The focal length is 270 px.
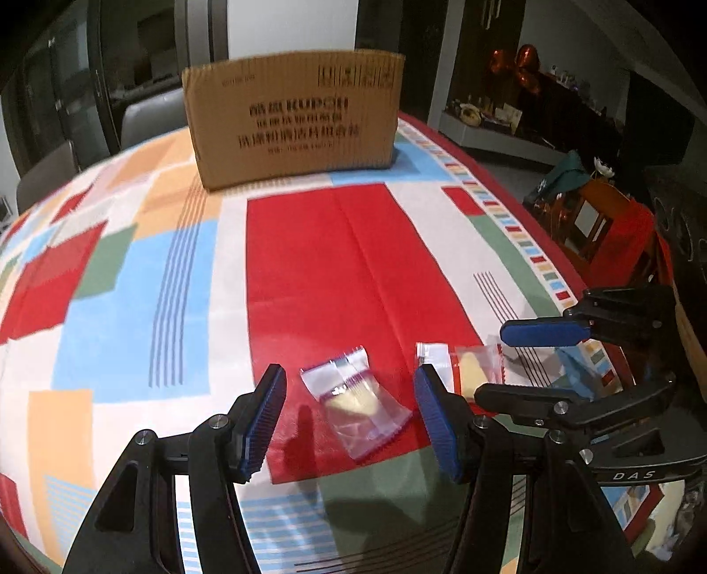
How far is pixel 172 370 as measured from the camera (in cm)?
15.3

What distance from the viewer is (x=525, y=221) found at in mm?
281

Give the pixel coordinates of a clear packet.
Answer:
(354,406)

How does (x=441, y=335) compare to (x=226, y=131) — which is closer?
(x=441, y=335)

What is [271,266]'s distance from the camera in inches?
8.36

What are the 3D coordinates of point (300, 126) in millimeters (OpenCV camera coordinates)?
(-53, -186, 244)

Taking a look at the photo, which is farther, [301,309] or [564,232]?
[564,232]

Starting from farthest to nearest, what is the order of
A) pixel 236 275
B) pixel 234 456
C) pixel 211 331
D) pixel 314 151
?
pixel 314 151
pixel 236 275
pixel 211 331
pixel 234 456

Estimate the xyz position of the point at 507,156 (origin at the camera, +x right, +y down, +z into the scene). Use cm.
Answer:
(161.8, -147.9, 216.4)

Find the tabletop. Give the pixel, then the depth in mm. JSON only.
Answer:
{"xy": [133, 309], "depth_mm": 177}

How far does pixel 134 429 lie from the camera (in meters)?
0.123

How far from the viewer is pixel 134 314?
0.175 metres

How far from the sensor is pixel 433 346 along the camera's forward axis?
17.0 centimetres

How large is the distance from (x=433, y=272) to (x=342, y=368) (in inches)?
4.54

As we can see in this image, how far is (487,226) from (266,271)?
0.766 feet

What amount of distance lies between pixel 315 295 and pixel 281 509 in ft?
0.479

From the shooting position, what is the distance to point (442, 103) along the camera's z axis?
1934mm

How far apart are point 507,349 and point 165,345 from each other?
9.99 inches

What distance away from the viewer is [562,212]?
42.4cm
